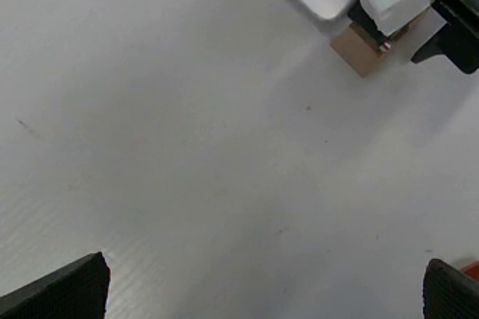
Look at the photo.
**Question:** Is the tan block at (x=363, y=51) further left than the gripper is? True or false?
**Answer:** false

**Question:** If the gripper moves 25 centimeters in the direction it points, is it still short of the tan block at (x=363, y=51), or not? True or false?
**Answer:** false

